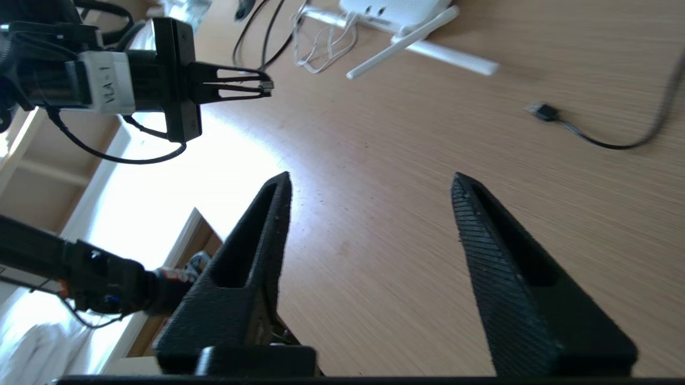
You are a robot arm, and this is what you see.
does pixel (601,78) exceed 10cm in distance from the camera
yes

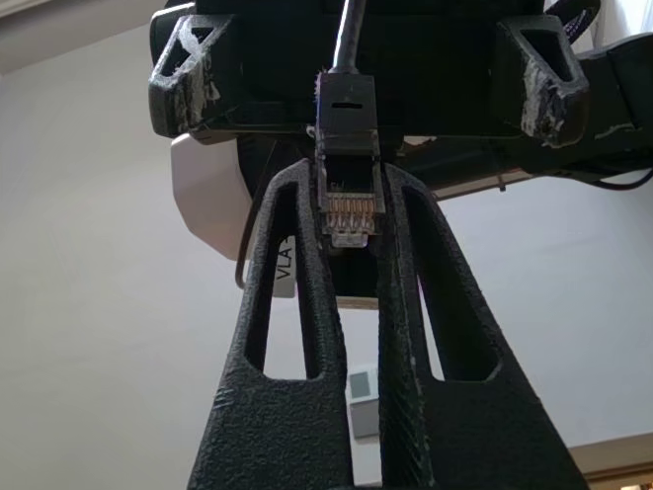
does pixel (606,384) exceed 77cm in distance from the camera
yes

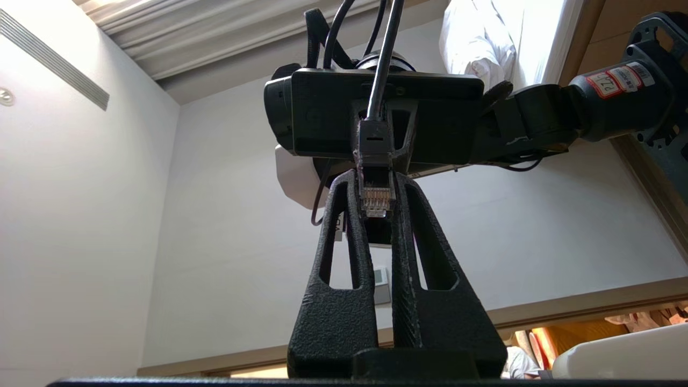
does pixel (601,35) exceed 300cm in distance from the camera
no

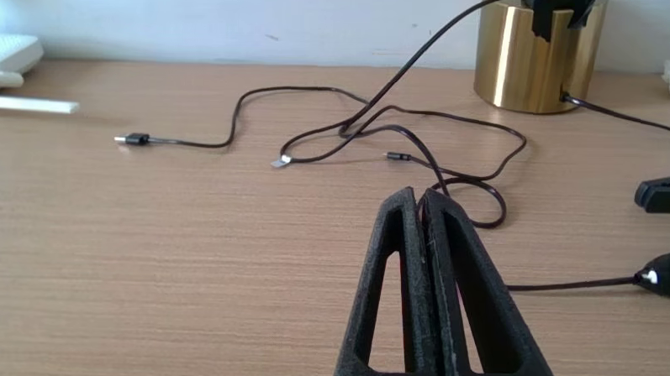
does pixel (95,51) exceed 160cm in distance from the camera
no

